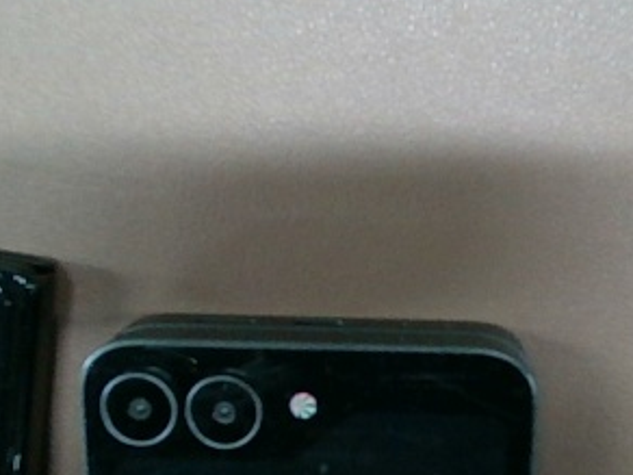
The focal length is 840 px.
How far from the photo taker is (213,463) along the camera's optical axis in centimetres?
12.8

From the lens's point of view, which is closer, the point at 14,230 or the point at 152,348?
the point at 152,348

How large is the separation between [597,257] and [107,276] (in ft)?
0.27

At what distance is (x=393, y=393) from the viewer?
122 mm

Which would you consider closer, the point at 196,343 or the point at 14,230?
the point at 196,343

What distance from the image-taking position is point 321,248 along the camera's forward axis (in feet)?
0.46

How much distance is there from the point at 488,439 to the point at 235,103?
2.60 inches

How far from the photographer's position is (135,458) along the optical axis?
0.426 feet

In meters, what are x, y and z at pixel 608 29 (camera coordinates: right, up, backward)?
(0.046, 0.033, -0.128)

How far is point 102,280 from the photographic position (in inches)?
5.76

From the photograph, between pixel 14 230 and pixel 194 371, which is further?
pixel 14 230

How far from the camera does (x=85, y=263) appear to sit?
5.75 inches

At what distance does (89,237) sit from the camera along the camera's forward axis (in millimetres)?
145

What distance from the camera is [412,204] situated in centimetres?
13.7

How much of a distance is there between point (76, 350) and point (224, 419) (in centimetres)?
3.6

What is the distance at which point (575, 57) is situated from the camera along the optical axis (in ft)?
0.42

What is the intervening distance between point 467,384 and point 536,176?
1.43 inches

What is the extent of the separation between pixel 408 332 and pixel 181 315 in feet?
0.13

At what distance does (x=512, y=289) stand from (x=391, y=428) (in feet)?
0.11

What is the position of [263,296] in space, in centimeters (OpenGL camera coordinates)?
(-0.9, -1.0, -14.3)

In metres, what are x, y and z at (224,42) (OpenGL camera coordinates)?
(-0.014, 0.031, -0.136)
